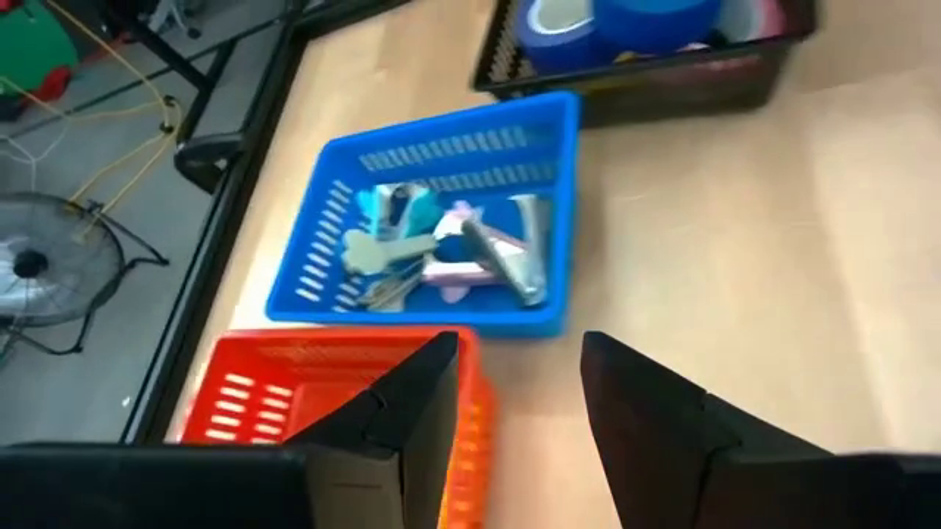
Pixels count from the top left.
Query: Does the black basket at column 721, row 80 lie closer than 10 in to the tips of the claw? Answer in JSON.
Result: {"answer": true}
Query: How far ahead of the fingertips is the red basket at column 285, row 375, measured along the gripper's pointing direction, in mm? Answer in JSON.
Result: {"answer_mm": 133}
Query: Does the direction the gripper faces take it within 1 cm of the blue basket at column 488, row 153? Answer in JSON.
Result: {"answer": false}
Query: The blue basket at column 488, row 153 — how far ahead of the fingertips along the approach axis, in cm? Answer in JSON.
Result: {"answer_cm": 16.6}
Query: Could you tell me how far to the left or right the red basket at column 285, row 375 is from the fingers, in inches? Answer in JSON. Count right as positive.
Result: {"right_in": -4.6}
